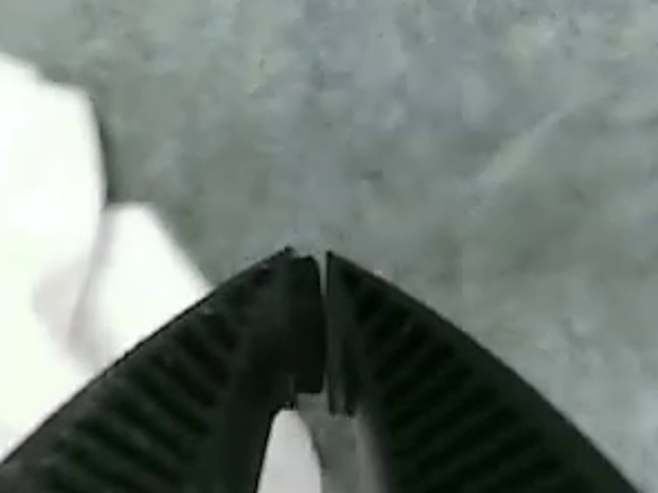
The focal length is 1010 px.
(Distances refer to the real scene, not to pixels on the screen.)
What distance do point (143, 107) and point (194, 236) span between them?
2.3 centimetres

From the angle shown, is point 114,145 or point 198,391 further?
point 114,145

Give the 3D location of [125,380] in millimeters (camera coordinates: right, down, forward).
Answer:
(-22, 14, 110)

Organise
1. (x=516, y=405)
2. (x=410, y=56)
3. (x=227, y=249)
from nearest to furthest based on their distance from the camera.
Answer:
(x=516, y=405) → (x=410, y=56) → (x=227, y=249)

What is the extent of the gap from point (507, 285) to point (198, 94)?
0.06 metres

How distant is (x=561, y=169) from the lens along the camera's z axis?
151 mm

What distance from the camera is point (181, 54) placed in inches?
5.76

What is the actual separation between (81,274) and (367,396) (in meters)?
0.06

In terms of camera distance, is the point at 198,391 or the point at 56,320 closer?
the point at 198,391

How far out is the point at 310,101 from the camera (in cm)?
14.8

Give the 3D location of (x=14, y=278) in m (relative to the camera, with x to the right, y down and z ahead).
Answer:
(-0.045, 0.005, 0.146)

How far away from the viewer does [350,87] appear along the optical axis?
0.480ft

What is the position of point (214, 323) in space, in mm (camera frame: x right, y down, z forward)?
(-14, 9, 121)

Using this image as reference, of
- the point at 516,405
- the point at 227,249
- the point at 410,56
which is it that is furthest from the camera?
the point at 227,249

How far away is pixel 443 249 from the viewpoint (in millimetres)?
160

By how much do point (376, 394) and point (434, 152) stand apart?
5.1 centimetres

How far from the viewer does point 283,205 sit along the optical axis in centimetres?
15.8

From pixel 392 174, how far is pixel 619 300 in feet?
0.14

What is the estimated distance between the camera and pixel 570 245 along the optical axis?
0.16m

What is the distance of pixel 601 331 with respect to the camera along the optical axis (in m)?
0.17

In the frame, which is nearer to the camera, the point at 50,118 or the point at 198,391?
the point at 198,391

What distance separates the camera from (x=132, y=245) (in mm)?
160

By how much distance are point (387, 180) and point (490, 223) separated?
17mm
